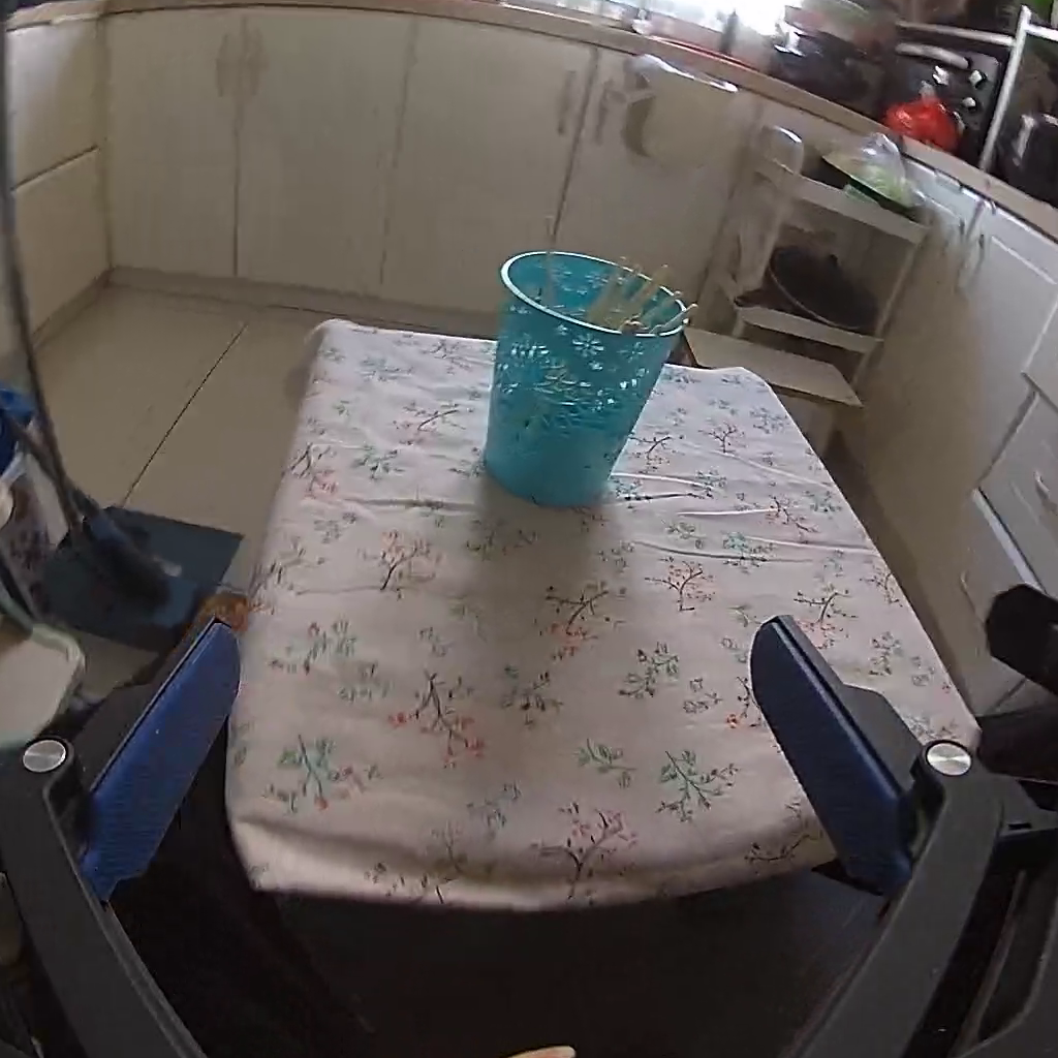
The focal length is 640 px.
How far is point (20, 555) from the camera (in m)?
0.660
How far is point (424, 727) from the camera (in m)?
0.318
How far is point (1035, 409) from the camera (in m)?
0.761
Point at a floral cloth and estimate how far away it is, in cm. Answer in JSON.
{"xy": [549, 659], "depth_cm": 37.2}
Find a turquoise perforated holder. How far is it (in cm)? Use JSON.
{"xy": [571, 382], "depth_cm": 41.1}
